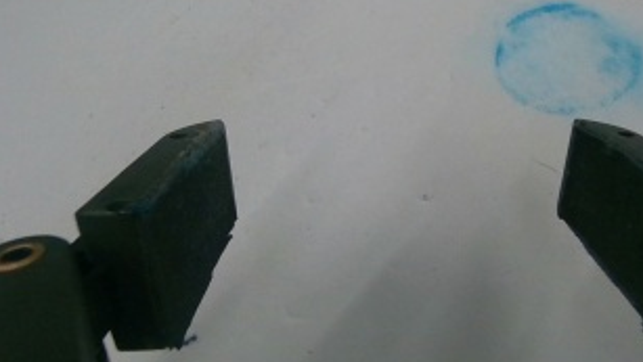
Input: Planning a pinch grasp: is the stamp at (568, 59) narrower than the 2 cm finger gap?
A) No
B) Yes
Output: A
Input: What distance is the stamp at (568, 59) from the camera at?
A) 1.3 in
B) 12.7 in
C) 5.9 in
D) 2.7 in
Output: C
